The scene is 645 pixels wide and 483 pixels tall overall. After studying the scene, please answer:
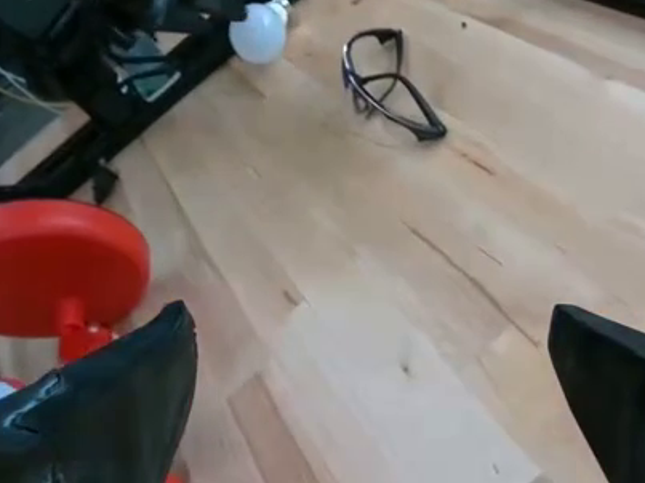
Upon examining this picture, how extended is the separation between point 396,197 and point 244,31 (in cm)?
26.0

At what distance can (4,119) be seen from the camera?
8.984 feet

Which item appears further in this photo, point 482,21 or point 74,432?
point 482,21

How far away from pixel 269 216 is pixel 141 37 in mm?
417

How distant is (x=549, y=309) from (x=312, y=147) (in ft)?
0.78

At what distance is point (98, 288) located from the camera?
0.40 meters

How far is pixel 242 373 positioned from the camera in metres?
0.36

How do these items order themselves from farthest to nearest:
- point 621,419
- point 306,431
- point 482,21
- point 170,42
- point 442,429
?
point 170,42 → point 482,21 → point 306,431 → point 442,429 → point 621,419

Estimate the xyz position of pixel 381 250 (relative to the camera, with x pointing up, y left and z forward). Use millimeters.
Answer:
(-6, -42, 361)

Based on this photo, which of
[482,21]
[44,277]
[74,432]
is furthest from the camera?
[482,21]

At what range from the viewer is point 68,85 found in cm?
52.9

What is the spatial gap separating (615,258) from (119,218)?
332 mm

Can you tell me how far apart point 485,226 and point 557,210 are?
4.4cm

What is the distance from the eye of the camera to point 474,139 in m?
0.38

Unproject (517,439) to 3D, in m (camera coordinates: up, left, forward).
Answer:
(-0.102, -0.101, 0.265)

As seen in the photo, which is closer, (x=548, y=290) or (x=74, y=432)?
(x=74, y=432)

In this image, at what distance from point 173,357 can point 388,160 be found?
1.084ft

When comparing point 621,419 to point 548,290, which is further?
point 548,290

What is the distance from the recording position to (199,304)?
413 millimetres

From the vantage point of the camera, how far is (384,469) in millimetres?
287

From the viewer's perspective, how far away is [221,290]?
410 millimetres

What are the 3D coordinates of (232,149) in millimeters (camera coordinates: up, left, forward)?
(88, 85, 497)

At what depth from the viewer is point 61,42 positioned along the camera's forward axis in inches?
19.26
